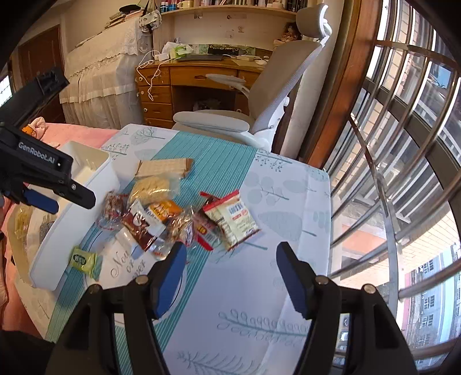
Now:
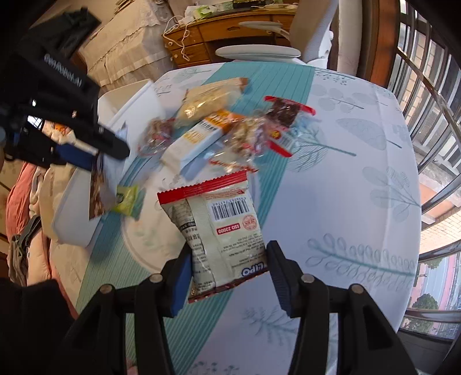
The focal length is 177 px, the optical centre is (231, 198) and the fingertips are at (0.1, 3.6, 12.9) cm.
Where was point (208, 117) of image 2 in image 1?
[152, 205]
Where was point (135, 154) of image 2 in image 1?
[93, 221]
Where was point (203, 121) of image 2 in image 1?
[148, 209]
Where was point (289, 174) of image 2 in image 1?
[210, 265]
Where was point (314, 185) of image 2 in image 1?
[228, 274]
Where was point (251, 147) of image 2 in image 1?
[183, 242]
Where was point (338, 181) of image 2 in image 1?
[247, 271]
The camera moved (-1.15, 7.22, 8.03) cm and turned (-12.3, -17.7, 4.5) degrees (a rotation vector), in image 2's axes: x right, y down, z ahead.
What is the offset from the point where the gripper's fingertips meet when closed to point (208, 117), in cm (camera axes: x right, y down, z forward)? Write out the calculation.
In image 1: (152, 205)
Lens distortion: too large to triangulate
Depth by eye ~ 24.1 cm
Right of the camera ~ -3.4 cm
Down from the camera ~ -12.0 cm
Offset = (right, down, depth) - fingertips = (-3.4, -12.0, 24.1) - (0.1, 3.6, 12.9) = (-3.5, -15.6, 11.2) cm
Is that point where the fingertips would close? no
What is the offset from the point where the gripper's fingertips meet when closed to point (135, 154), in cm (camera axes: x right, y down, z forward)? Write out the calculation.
In image 1: (93, 221)
Lens distortion: too large to triangulate
Depth by eye ~ 26.8 cm
Right of the camera ~ -16.6 cm
Down from the camera ~ -7.6 cm
Offset = (right, down, depth) - fingertips = (-16.6, -7.6, 26.8) - (0.1, 3.6, 12.9) = (-16.7, -11.2, 13.9) cm
Is that point where the fingertips would close? no
